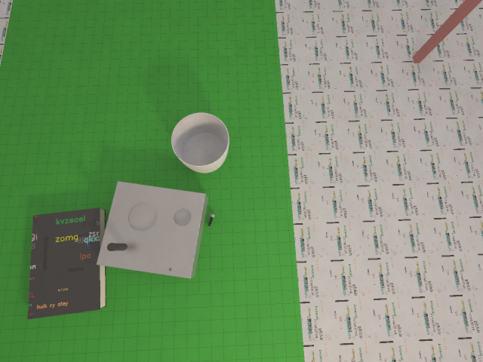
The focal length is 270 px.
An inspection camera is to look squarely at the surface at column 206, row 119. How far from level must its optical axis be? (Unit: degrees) 4
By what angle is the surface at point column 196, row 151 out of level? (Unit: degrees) 0
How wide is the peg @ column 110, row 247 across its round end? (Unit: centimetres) 1.2
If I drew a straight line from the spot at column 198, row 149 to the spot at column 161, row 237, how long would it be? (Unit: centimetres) 18.4
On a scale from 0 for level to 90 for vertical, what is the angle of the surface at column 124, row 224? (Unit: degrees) 1
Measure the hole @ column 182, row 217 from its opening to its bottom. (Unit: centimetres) 0.8
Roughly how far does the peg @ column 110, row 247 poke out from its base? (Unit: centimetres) 4.8
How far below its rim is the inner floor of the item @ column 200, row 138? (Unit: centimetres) 6.8
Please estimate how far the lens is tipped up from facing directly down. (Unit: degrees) 13
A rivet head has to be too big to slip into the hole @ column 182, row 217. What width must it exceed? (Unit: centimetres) 3.0
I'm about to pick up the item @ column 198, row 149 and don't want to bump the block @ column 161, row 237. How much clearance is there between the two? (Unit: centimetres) 4.0
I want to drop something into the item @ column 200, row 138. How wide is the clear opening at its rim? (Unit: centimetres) 9.8
